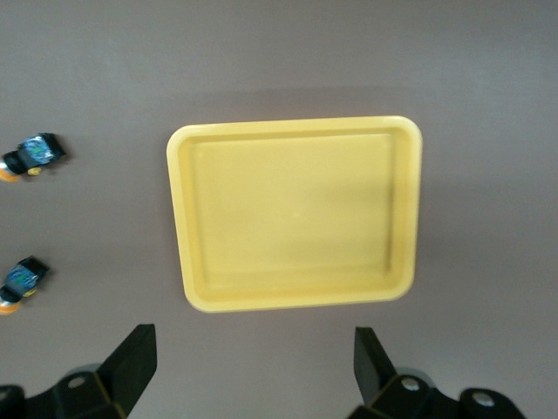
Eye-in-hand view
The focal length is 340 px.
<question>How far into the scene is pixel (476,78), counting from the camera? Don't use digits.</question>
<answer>forty-five centimetres</answer>
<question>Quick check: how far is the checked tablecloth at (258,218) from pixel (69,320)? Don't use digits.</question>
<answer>no checked tablecloth in view</answer>
